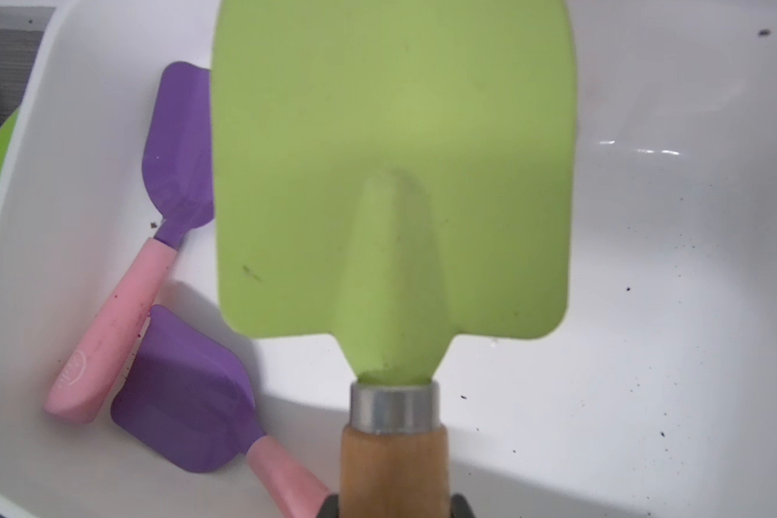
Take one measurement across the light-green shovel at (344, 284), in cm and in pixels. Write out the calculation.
Actual span ≈ 7.3 cm
Edge pixels: (219, 284), (566, 284)
Span in the image = 566 − 219 = 347 px
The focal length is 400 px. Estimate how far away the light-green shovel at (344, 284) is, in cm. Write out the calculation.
Depth = focal length × actual span ÷ span in the image = 400 × 7.3 ÷ 347 = 8.4 cm
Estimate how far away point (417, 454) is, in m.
0.071
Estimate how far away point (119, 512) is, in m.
0.184
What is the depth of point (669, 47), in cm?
14.5
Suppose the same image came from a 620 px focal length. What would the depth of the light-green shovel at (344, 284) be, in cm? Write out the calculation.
Depth = focal length × actual span ÷ span in the image = 620 × 7.3 ÷ 347 = 13.0 cm
